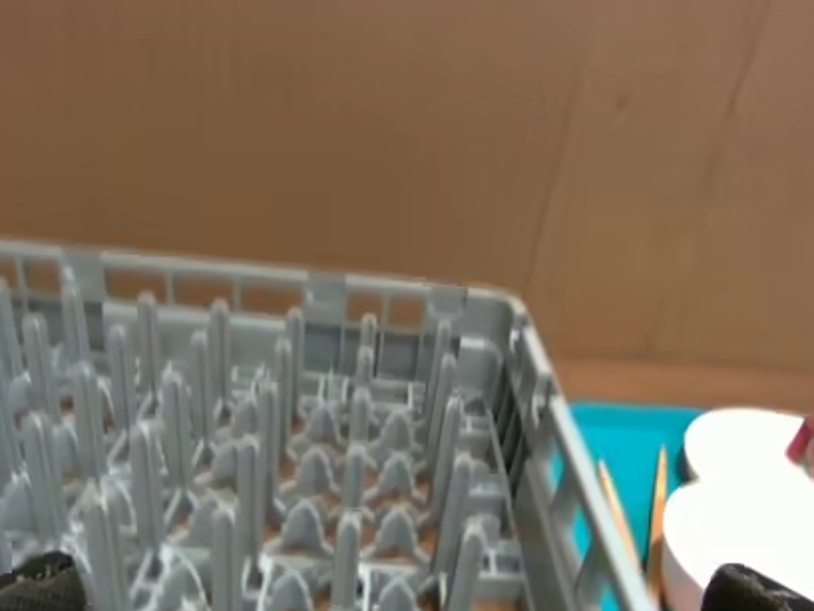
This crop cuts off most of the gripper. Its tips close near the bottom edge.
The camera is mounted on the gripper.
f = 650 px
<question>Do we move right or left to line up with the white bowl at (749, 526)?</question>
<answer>Right.</answer>
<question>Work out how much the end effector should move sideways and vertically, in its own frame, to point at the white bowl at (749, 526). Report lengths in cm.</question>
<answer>Right by 20.6cm and down by 18.0cm.</answer>
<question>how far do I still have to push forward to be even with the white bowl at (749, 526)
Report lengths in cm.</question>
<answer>22.3cm.</answer>
